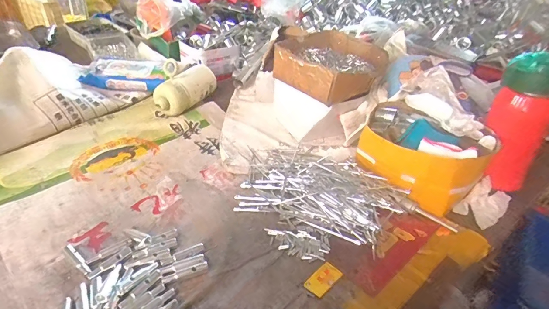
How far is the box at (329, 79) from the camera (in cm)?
62.1
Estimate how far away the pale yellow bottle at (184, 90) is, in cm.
68.7
